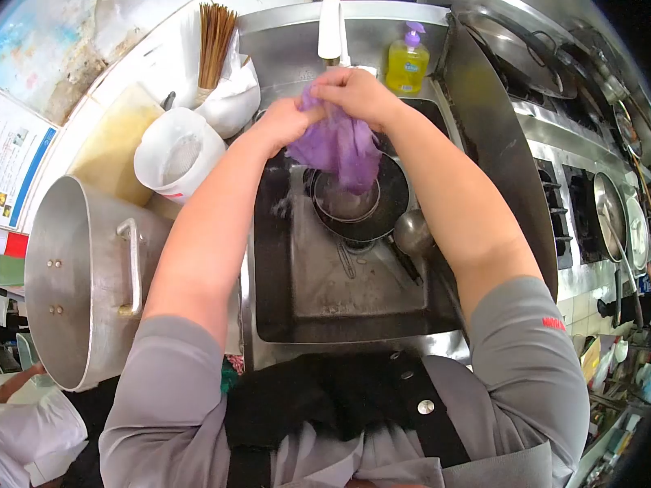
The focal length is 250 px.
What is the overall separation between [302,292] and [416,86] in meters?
0.645

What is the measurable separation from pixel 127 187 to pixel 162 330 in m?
0.416

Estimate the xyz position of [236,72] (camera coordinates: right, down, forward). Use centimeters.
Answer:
(-15.4, -31.7, 36.0)

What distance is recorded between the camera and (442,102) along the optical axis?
0.479m

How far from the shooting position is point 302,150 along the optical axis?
41.0cm

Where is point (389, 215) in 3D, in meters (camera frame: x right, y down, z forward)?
(0.185, -0.082, 0.698)

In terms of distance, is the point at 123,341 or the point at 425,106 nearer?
the point at 123,341

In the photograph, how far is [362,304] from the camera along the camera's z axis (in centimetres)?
72.3

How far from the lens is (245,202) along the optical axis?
0.290 meters

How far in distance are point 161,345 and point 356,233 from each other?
61.5 centimetres

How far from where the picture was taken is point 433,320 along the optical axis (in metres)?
0.680

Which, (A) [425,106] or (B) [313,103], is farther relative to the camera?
(A) [425,106]

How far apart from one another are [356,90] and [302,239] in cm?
52.8

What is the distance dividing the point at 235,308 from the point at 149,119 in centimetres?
41.6

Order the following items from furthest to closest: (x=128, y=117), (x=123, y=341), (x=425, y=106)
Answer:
(x=425, y=106) > (x=128, y=117) > (x=123, y=341)

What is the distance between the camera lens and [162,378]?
152 mm

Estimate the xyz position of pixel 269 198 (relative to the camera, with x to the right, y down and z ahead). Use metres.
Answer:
(-0.169, -0.141, 0.744)

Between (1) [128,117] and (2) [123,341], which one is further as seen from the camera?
(1) [128,117]

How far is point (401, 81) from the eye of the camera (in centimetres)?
46.7

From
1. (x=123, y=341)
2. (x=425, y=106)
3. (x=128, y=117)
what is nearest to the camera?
(x=123, y=341)

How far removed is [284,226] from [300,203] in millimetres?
92

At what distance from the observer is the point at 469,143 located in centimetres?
43.1

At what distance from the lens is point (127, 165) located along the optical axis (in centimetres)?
37.4
